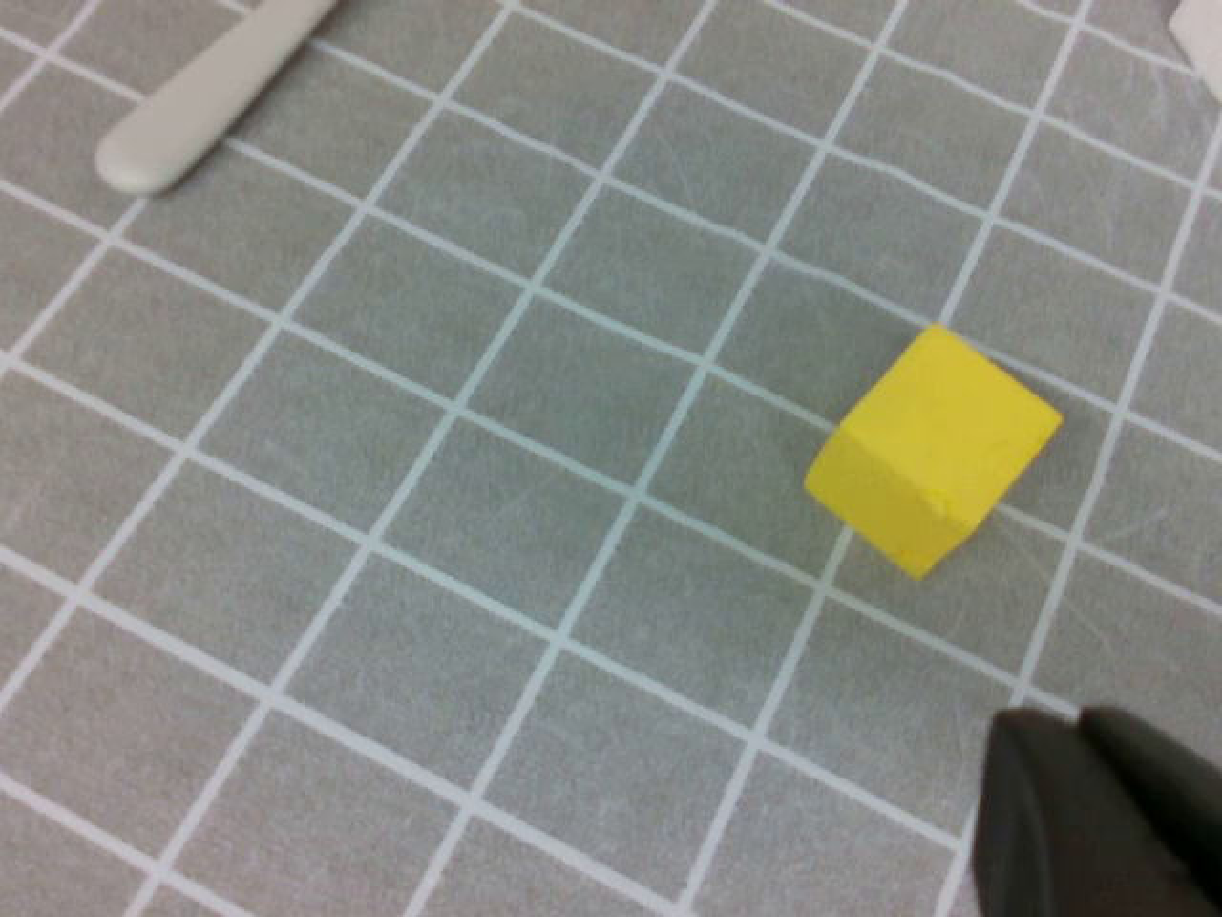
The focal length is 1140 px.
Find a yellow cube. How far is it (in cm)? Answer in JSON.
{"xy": [930, 449], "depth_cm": 24.2}
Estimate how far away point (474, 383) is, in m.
0.280
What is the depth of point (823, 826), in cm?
24.4
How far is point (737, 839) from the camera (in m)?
0.242
